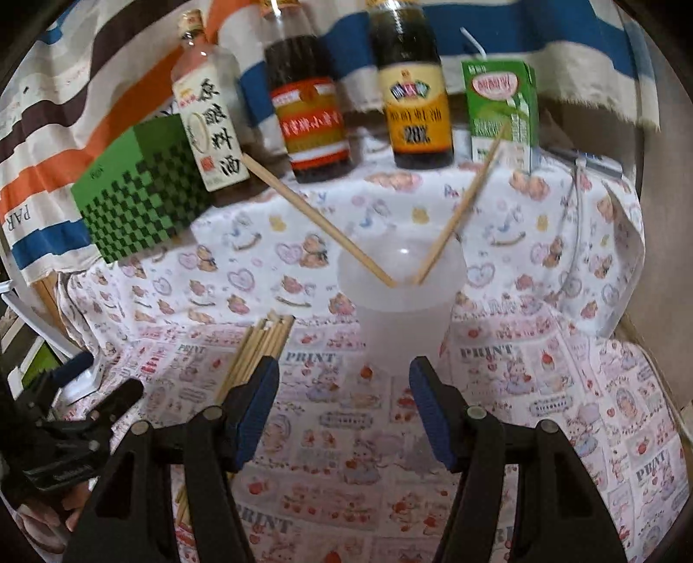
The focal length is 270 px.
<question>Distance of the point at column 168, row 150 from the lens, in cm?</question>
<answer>20.5 cm</answer>
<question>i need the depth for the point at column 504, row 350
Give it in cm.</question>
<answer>21.4 cm</answer>
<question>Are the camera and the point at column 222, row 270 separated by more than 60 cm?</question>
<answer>no</answer>
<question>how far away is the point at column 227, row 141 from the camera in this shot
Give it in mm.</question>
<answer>215 mm</answer>
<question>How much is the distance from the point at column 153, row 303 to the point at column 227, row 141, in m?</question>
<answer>0.267 m</answer>
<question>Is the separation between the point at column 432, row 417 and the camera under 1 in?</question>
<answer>no</answer>
